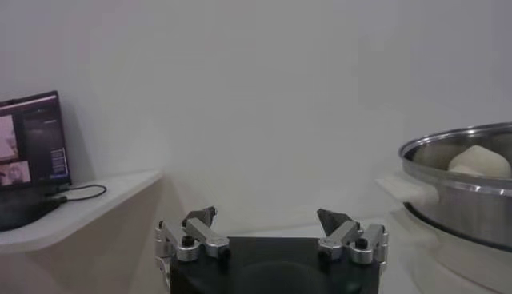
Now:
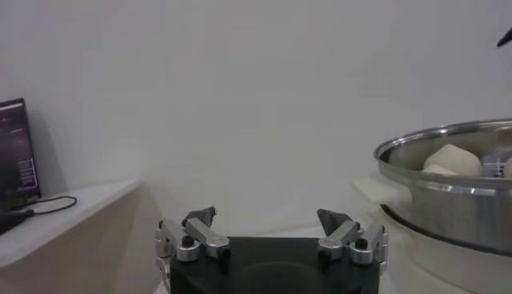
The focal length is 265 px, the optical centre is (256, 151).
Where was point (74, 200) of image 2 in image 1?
[104, 188]
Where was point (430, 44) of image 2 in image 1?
[459, 42]
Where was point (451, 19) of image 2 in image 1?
[483, 16]
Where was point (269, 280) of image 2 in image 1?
on the gripper
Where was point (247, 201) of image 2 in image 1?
[266, 196]
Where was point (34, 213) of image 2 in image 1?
[68, 200]
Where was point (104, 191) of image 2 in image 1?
[130, 181]
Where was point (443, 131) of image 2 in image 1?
[471, 132]
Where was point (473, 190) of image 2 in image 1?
[502, 191]
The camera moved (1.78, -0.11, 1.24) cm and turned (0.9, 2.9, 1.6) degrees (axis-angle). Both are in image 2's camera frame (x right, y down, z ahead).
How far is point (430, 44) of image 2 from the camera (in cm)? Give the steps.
In image 1: (459, 42)
Lens distortion: small
Without the rotation = (459, 42) rotated by (-0.9, -2.9, -1.6) degrees = (434, 45)
Disparity in x = 434 - 430 = 4 px, too small to triangulate
Depth: about 57.9 cm
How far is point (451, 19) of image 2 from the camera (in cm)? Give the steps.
In image 1: (483, 16)
Lens distortion: small
Without the rotation = (483, 16) rotated by (-0.9, -2.9, -1.6) degrees = (456, 21)
Disparity in x = 456 - 451 = 5 px, too small to triangulate
Depth: about 56.8 cm
